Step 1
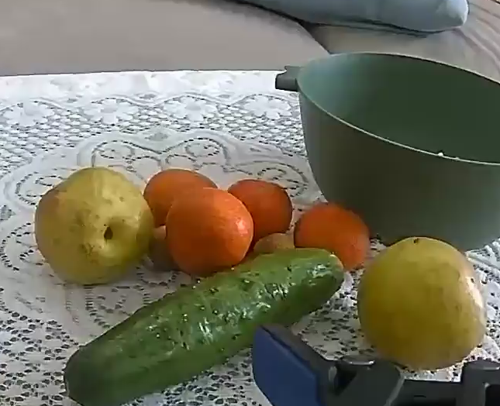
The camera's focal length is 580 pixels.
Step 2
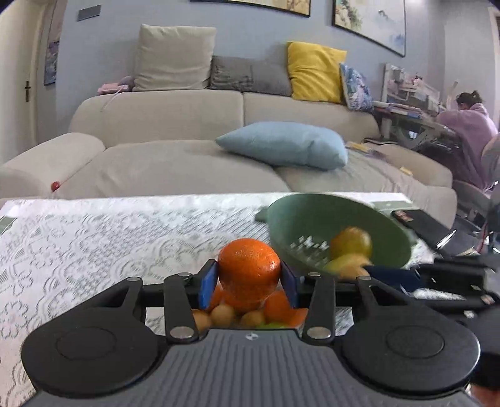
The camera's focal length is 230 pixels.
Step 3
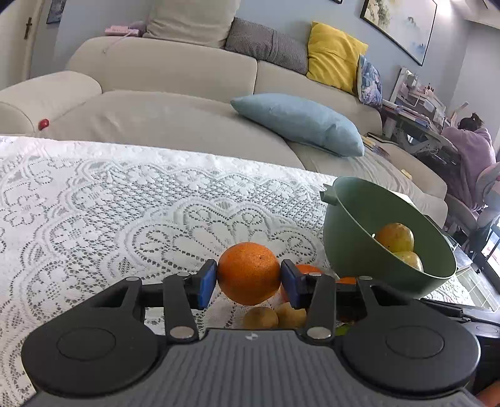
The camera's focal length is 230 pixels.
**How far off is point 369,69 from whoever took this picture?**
1186 millimeters

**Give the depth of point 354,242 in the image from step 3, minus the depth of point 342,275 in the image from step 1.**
-107 millimeters

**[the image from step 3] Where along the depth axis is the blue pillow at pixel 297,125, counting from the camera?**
683 millimeters

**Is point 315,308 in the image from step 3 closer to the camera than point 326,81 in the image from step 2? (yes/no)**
Yes

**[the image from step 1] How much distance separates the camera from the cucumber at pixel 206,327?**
251 millimeters

